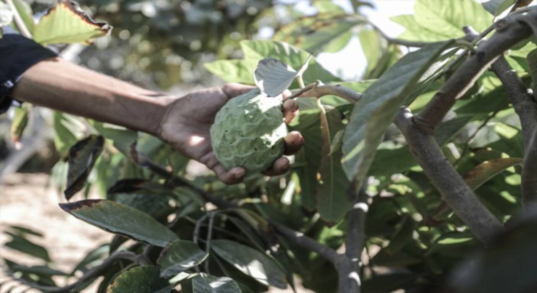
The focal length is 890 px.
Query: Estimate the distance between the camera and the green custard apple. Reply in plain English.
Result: Roughly 44 inches from the viewpoint.
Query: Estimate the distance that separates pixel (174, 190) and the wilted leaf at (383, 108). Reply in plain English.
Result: 23 inches or so.
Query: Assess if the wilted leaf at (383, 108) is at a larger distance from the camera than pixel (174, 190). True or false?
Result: False
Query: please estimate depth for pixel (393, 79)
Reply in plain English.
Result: 36 inches, roughly.
